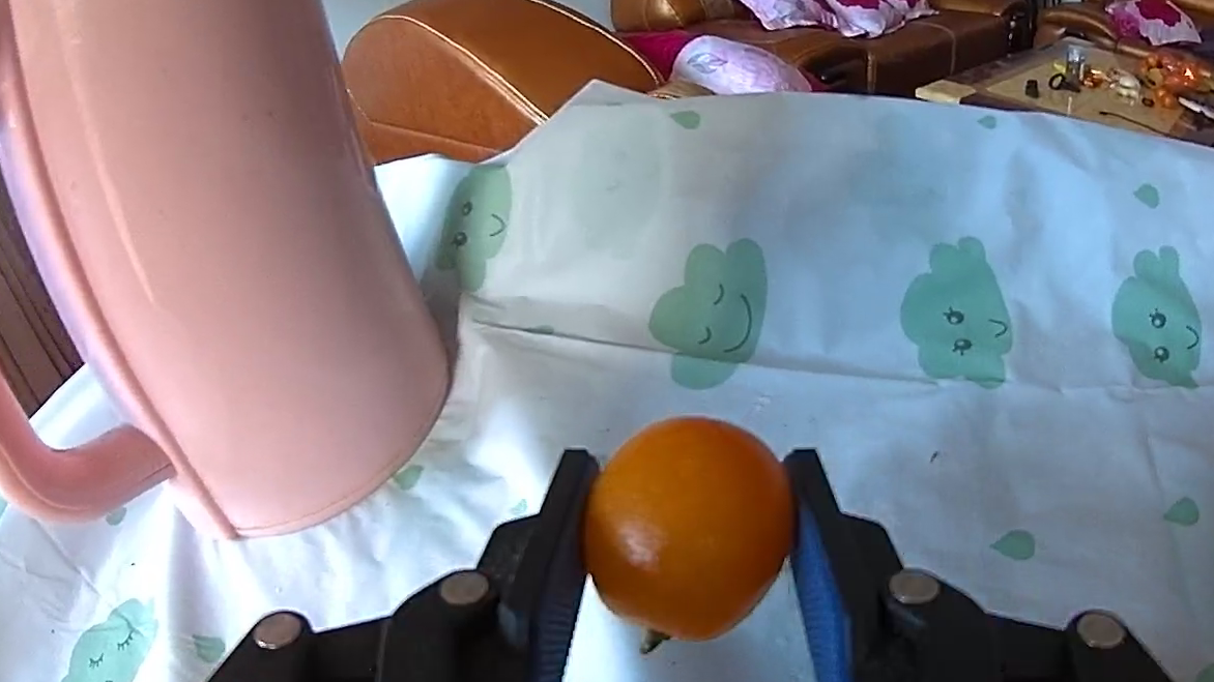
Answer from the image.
[request] If every pixel's x is replaced by image width minus x, does the orange at (691, 517) then sit to the right or left of the tall pink jug at (236, 383)?
[reply] left
[request] From the camera's angle, does the tall pink jug at (236, 383) head right if it's pushed away from the orange at (691, 517)?
[reply] no
